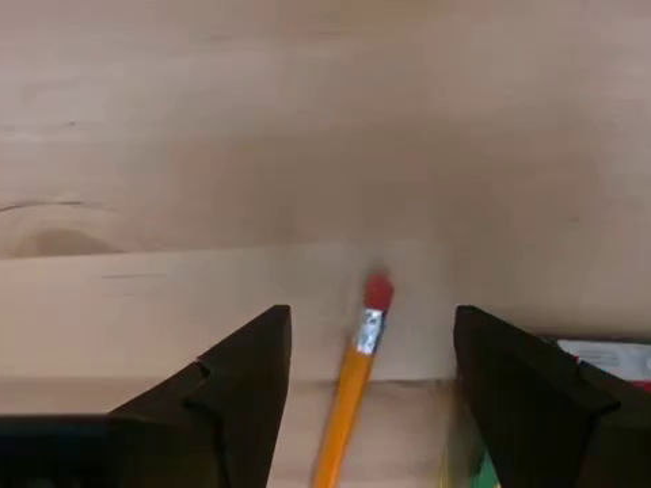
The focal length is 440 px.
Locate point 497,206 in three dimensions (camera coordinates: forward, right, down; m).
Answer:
(0.112, 0.044, -0.010)

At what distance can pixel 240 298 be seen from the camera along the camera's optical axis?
128 millimetres

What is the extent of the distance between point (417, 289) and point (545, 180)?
44mm

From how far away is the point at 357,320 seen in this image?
5.10 inches

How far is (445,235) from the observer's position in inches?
4.59

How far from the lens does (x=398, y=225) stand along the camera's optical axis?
116mm

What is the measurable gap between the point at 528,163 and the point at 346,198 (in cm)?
4.6

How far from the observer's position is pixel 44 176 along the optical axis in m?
0.12

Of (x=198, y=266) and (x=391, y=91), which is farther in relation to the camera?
(x=198, y=266)

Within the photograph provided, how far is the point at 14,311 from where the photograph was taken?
0.13 m

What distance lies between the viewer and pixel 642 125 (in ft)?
0.33

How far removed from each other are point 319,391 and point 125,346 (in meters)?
0.06

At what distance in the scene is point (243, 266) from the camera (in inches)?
4.87

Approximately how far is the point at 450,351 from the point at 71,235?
11.4cm

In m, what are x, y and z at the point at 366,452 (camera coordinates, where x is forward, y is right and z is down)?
(0.152, 0.015, 0.073)

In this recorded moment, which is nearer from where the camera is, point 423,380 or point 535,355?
point 535,355

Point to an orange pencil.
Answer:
(358, 369)

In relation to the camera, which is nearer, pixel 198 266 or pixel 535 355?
pixel 535 355
